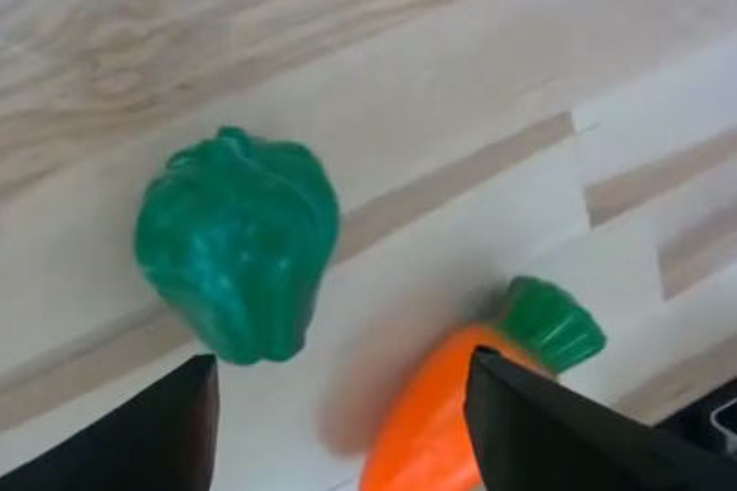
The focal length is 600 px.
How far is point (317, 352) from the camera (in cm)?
19.0
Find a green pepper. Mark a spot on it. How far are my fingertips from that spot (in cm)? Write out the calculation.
Where the fingertips would meet: pixel (338, 379), depth ≈ 11.0 cm
Green pepper: pixel (236, 243), depth ≈ 12.7 cm
Forward = object depth - fingertip depth = 12.7 - 11.0 = 1.7 cm
Right of the fingertips ≈ -2.0 cm
Down from the fingertips ≈ -2.6 cm
Straight-line distance = √(forward² + right² + down²) = √(1.7² + (-2.0)² + (-2.6)²) = 3.7 cm
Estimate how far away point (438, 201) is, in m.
0.187
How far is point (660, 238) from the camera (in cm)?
21.8
